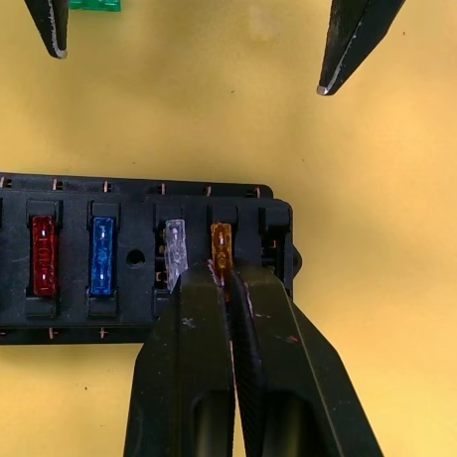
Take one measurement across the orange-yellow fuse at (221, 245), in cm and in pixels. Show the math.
True size: about 1.6 cm
Opposite edges: (220, 222), (223, 282)
Size in pixels = sqrt((223 - 220)^2 + (282 - 222)^2) = 60 px
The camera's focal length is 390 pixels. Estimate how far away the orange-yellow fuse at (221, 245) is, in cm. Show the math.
Distance from the camera = focal length * true size / size in pixels = 390 * 1.6 / 60 = 10.4 cm
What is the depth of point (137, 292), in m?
0.102
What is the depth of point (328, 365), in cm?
6.3
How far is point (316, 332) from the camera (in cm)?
6.9
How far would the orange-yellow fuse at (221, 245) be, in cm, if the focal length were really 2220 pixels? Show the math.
Distance from the camera = focal length * true size / size in pixels = 2220 * 1.6 / 60 = 59.2 cm
